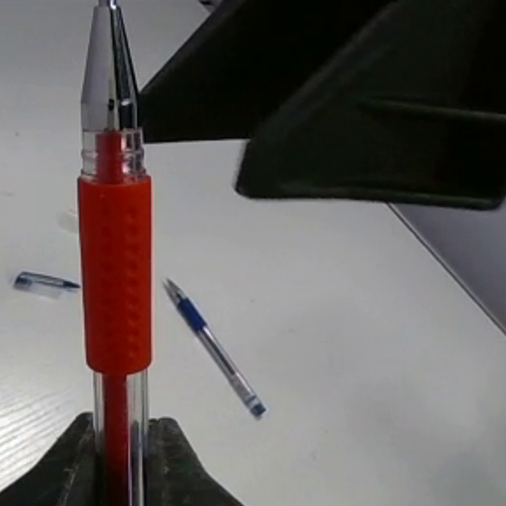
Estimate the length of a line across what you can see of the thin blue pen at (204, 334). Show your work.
Real size ≈ 13.6 cm
Endpoints: (166, 279), (261, 415)
Size in the image = √((261 − 166)² + (415 − 279)²) = 166 px
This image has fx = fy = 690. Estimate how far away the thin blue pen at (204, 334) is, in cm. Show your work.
Distance from the camera = focal length × real size ÷ size in the image = 690 × 13.6 ÷ 166 = 56.5 cm
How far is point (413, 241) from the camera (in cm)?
79.9
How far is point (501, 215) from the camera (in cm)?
78.6
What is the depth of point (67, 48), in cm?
70.1
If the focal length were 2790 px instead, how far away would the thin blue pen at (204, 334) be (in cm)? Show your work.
Distance from the camera = focal length × real size ÷ size in the image = 2790 × 13.6 ÷ 166 = 228.6 cm
